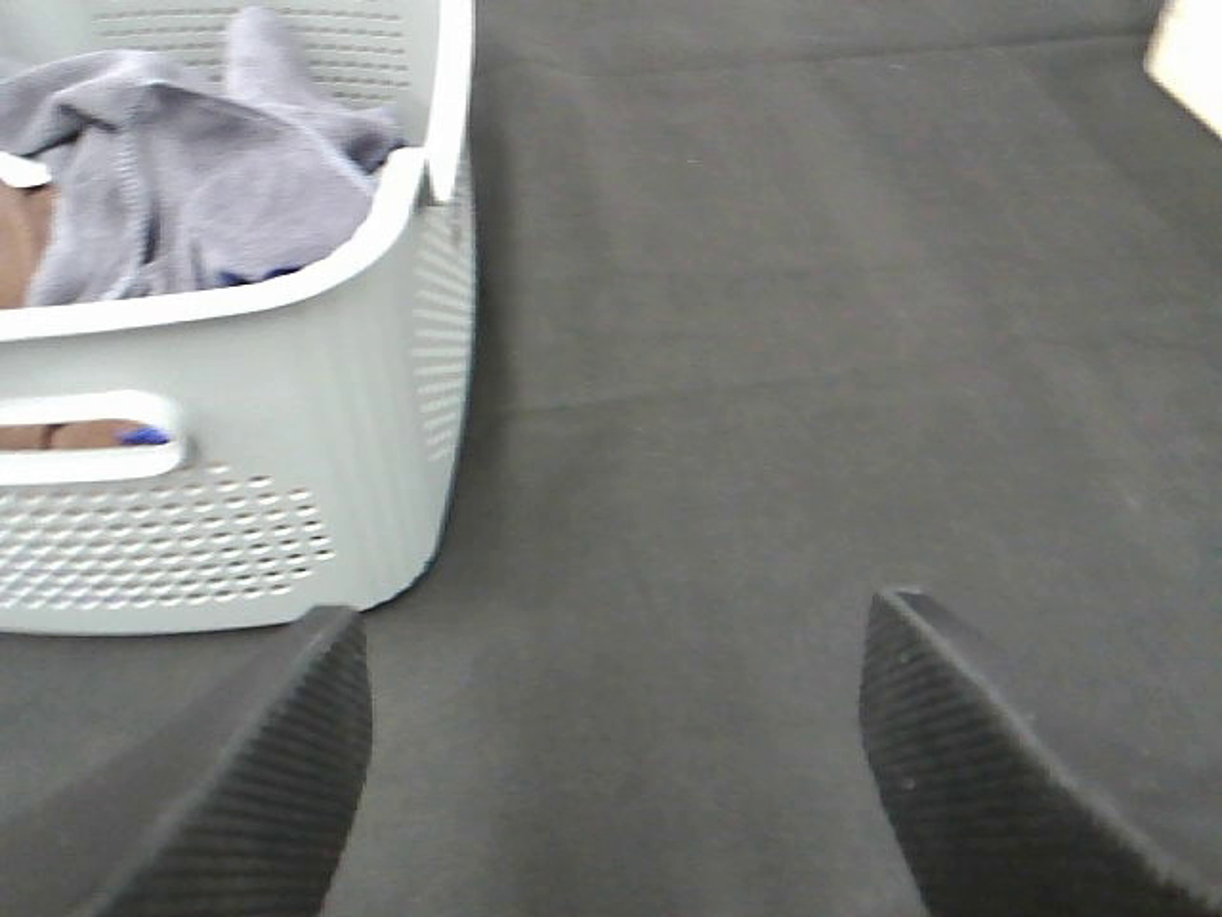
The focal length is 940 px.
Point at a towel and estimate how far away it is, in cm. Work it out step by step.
Location: (191, 174)
Endpoints: (53, 182), (393, 120)
Size in the image = √((393 - 53)² + (182 - 120)²) = 346 px
True size ≈ 17.1 cm
Depth = focal length · true size / size in the image = 940 · 17.1 / 346 = 46.5 cm
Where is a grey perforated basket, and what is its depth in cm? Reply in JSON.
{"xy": [285, 440], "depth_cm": 29.6}
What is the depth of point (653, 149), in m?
0.627
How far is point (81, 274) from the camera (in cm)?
42.7
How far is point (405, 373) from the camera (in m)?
0.322
